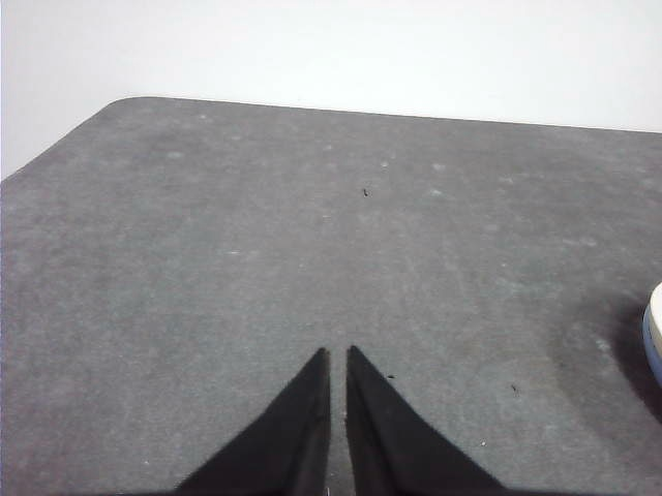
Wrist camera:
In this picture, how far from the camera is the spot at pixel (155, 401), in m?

0.250 m.

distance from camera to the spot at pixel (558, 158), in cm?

60.8 cm.

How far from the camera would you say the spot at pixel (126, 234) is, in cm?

38.1 cm.

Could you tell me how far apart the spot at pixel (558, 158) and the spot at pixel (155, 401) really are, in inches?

22.0 in.

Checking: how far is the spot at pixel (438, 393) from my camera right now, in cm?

26.8 cm.

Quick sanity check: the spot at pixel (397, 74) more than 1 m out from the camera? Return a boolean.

False

